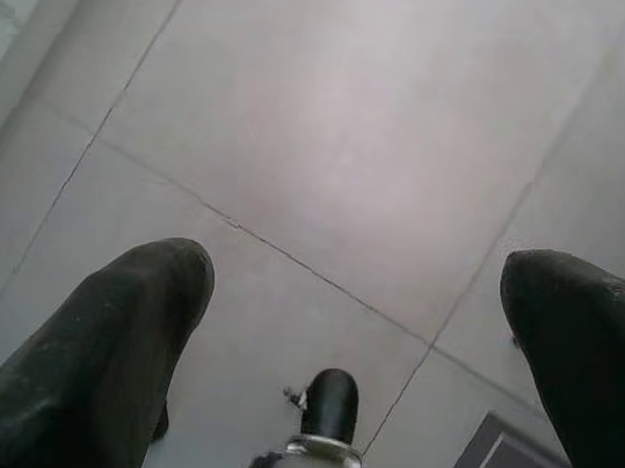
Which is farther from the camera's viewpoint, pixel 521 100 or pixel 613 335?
pixel 521 100

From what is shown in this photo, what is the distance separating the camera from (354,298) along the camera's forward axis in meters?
0.636

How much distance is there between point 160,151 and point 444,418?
53.8cm

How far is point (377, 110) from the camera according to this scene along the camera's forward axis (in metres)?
0.646

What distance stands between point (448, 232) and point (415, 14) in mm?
305

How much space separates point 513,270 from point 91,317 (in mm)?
82

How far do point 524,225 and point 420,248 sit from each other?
0.139 m

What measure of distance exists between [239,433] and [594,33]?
72.1cm

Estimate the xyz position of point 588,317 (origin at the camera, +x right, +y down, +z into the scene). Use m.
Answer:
(0.043, 0.013, 0.073)

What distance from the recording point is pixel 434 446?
61.3 centimetres

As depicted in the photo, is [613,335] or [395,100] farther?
[395,100]

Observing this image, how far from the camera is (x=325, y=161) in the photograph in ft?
2.134

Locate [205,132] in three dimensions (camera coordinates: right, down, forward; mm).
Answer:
(-153, -145, 673)

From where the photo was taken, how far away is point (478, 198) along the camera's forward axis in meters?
0.625

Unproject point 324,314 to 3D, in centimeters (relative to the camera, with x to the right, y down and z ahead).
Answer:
(1.6, 10.9, 64.0)

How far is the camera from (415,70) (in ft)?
2.108

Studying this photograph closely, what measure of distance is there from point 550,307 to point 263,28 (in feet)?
2.208

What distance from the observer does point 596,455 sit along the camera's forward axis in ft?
0.236

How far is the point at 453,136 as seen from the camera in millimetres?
632

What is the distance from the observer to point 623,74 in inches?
24.28
